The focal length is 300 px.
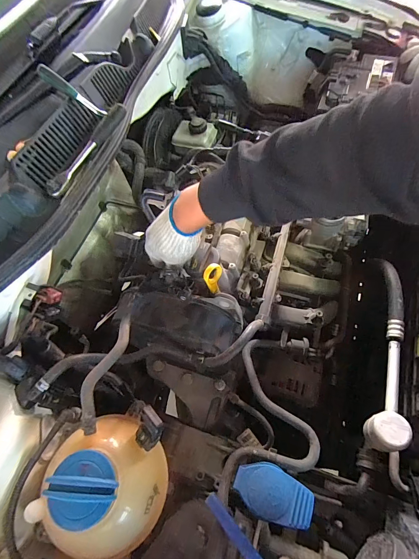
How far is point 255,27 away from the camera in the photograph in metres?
0.891

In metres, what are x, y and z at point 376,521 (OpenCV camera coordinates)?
(0.312, 0.450, 0.568)

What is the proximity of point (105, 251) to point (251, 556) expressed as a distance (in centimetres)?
76.8

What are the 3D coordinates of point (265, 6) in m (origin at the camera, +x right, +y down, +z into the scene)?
(0.165, -0.803, 0.898)

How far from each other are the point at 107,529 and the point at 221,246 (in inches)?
18.15

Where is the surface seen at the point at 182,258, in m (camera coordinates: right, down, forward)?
(-0.043, -0.034, 0.495)

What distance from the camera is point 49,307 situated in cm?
52.8

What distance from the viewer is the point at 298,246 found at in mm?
660

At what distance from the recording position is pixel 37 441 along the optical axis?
42.3cm

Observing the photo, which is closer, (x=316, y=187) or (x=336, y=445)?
(x=316, y=187)

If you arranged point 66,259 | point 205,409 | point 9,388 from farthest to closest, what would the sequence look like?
point 66,259
point 205,409
point 9,388

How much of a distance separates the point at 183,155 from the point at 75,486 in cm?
80.8

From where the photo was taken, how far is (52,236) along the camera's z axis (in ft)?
1.502

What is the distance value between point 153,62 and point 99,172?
326mm

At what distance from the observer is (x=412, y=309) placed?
646 millimetres

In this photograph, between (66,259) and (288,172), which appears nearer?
(288,172)

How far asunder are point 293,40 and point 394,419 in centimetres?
104.3

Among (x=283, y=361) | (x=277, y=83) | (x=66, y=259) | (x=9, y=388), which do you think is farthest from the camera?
(x=277, y=83)

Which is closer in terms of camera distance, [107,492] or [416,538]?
[107,492]

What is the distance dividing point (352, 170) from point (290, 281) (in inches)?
13.17

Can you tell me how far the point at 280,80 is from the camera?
0.988m

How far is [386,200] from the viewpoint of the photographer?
0.987 ft

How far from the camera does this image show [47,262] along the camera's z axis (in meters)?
0.538
